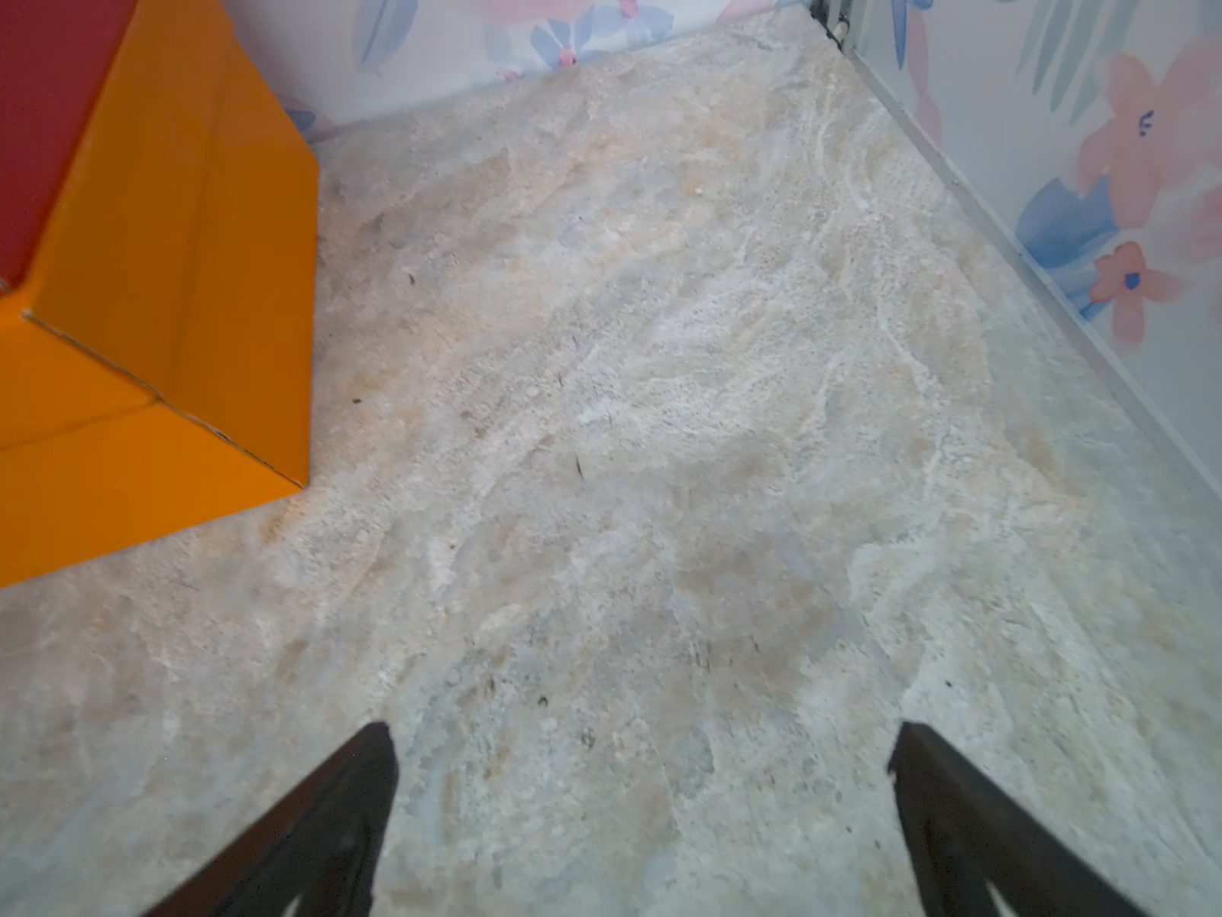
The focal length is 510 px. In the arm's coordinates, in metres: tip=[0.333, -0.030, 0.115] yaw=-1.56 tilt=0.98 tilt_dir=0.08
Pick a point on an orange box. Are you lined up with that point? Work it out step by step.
Orange box: at (137, 367)
Where the gripper would land if lowered straight down: (690, 761)
Error right in the image ≈ -0.177 m
Error up in the image ≈ 0.106 m
Image right, in the arm's axes = (cos(yaw), sin(yaw)) = (cos(-1.56), sin(-1.56)) = (0.011, -1.000)
Image up, in the arm's axes = (-sin(yaw), cos(yaw)) = (1.000, 0.011)
Move = error right × image right + error up × image up = -0.177 × (0.011, -1.000) + 0.106 × (1.000, 0.011) = (0.104, 0.178) m
Target = tip + move = (0.333, -0.030) + (0.104, 0.178) = (0.437, 0.148) m
Distance to move = √(0.104² + 0.178²) = 0.206 m
Lined up (within 0.02 m)? 0.206 ≥ 0.02, so no
